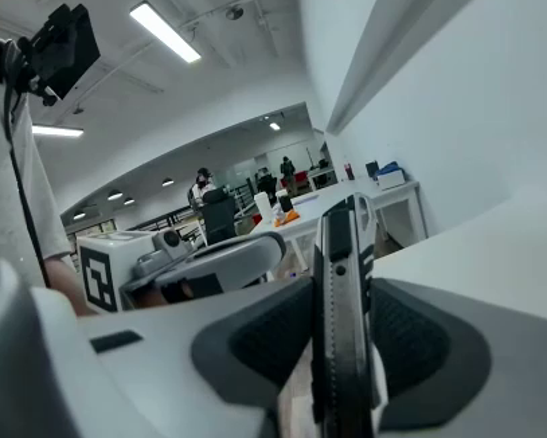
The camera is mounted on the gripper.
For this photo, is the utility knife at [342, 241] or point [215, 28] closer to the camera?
utility knife at [342, 241]
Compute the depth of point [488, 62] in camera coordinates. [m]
0.21
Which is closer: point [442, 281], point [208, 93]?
point [442, 281]
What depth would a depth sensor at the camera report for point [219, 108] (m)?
3.51
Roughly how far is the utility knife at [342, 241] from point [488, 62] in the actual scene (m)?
0.61
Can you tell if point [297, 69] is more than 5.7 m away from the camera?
nope
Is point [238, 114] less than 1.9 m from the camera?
nope
